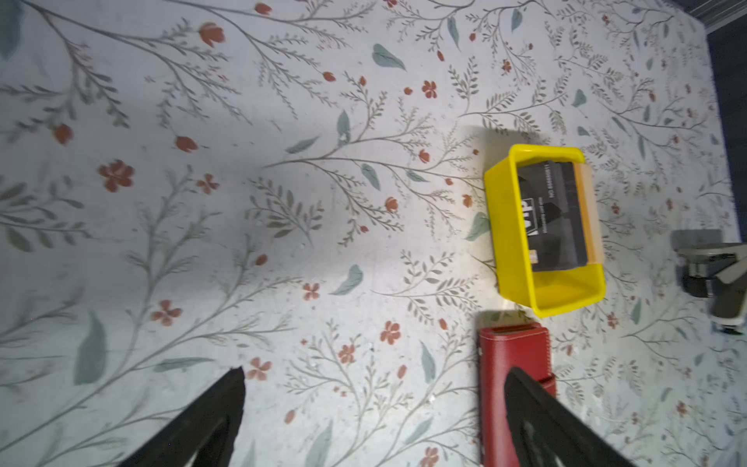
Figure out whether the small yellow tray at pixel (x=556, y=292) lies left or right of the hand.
right
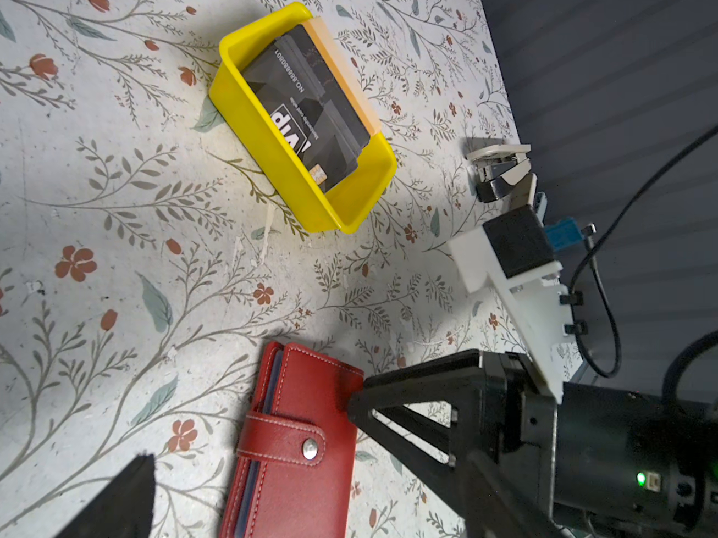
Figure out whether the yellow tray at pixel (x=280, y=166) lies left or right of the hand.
left
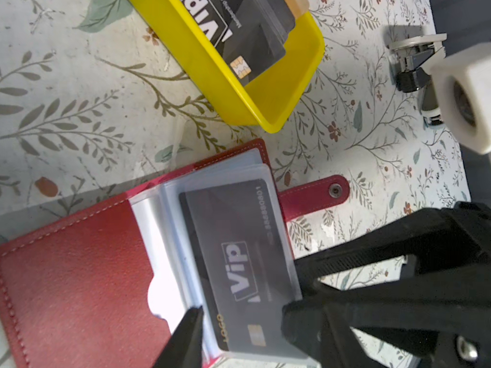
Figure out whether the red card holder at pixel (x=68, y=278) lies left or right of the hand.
left
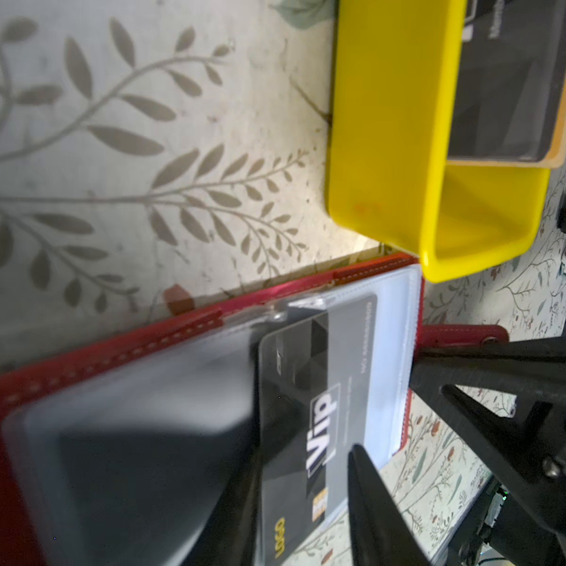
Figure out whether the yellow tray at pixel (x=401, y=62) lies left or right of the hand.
right
